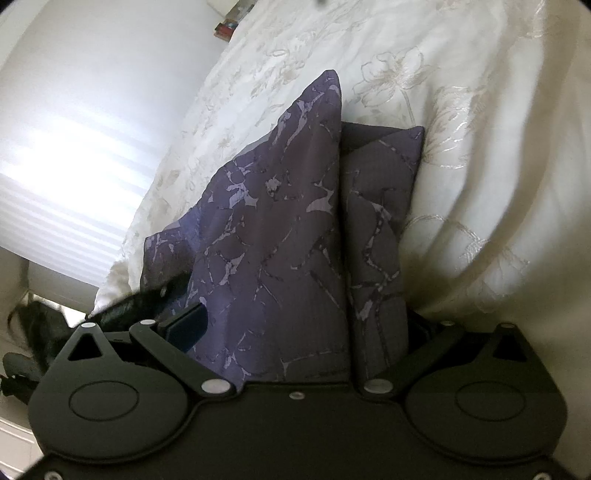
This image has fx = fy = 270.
Camera-wise, point 68,216 or point 425,106, which is closer? Answer: point 425,106
what is distance between point 425,106 and point 389,18
(in inches) No need to be exact. Write numbers in words. Answer: six inches
i need the depth for point 422,103
(in inches) No need to be exact. Write numbers in words. Answer: six inches
Please compare point 389,18 and point 212,52 and say which is nearer to the camera. Answer: point 389,18
Depth estimate for point 87,371, please. (in inches) No need to be exact. Write numbers in words. Answer: two inches
How much distance separates the camera from point 126,126 in inches? No need to be exact. Write numbers in words. Answer: fifty inches
